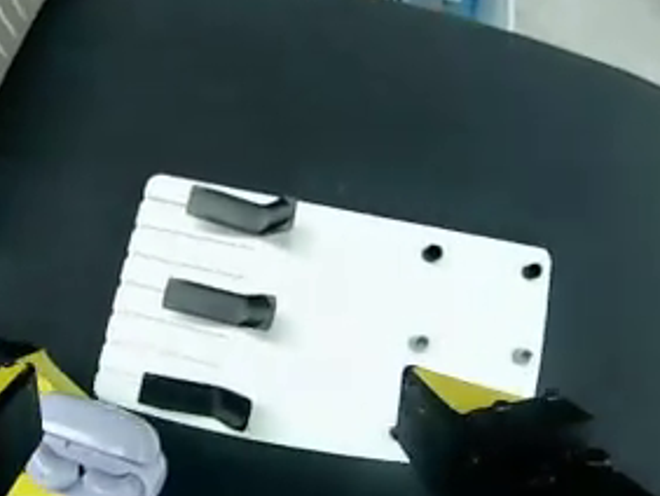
Can you tell me whether the surface at (441, 352) or the surface at (370, 24) is closer to the camera?
=> surface at (441, 352)
Taking depth into account, what's the distance between the surface at (560, 186) and the surface at (633, 340)? (Unit: millimetres) Digits only.
=> 145
What's the spatial distance between the surface at (441, 352) and the surface at (576, 108)? (Unit: millimetres) Digits only.
=> 248
700 mm — is the surface at (560, 186) closer than that to the camera? Yes or no?
=> Yes.
